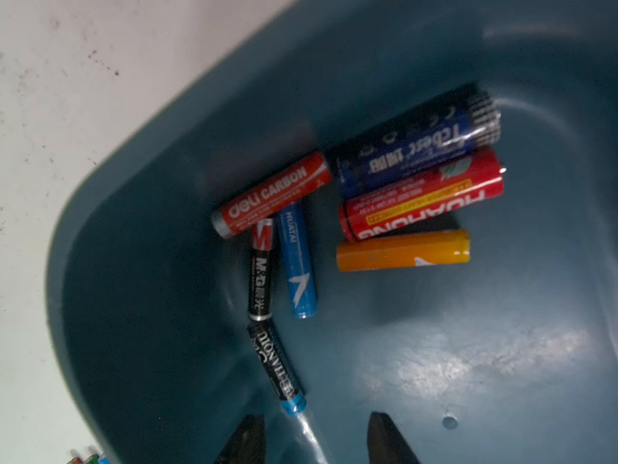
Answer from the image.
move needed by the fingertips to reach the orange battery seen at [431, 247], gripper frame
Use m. 0.036 metres to the right, then 0.047 metres up, then 0.025 metres forward
